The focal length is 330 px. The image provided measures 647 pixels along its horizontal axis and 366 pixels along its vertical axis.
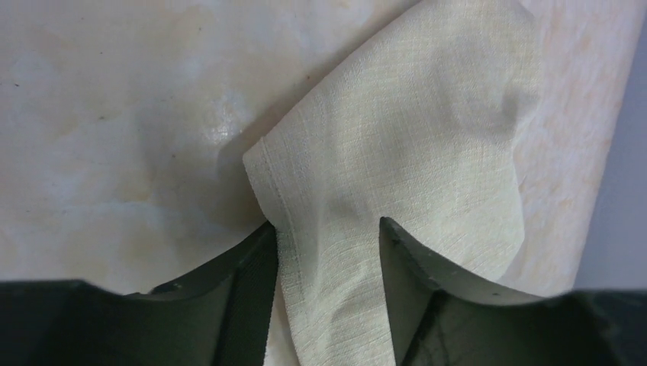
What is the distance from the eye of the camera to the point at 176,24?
0.359 feet

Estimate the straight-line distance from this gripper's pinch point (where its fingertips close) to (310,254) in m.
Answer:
0.016

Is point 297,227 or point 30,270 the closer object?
point 30,270

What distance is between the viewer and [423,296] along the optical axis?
7.6 cm

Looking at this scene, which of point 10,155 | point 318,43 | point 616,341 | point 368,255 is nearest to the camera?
point 616,341

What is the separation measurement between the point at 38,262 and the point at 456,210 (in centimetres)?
20.0

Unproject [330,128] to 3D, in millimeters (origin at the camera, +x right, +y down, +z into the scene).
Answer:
(1, -25, 149)

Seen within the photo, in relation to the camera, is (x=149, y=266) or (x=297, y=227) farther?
(x=297, y=227)

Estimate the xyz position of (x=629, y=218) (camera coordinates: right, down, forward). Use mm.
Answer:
(472, 56, 512)

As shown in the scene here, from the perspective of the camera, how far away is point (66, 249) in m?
0.106

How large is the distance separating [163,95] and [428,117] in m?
0.132

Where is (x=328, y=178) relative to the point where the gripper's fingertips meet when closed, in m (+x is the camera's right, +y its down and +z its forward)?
(0.000, -0.022, 0.004)

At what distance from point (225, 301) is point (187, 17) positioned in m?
0.095

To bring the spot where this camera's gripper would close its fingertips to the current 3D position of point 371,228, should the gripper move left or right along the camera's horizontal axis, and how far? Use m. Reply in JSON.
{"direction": "right", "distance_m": 0.022}

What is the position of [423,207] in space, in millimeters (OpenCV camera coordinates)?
(53, 14, 187)

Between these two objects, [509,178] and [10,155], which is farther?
[509,178]

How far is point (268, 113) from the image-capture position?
0.452ft

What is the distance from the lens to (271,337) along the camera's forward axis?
167 millimetres

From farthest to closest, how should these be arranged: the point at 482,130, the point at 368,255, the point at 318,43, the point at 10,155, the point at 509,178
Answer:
the point at 509,178
the point at 482,130
the point at 368,255
the point at 318,43
the point at 10,155

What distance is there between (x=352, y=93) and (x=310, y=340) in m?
0.126

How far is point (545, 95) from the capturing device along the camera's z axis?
30.1 centimetres

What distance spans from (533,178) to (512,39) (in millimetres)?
168

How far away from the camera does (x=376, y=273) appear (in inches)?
7.20

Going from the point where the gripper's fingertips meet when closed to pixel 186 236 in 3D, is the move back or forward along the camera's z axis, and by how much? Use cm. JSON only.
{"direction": "back", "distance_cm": 2.0}

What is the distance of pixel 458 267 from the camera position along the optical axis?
89 mm

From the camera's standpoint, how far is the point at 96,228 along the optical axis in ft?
0.359

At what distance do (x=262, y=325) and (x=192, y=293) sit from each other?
4.8 cm
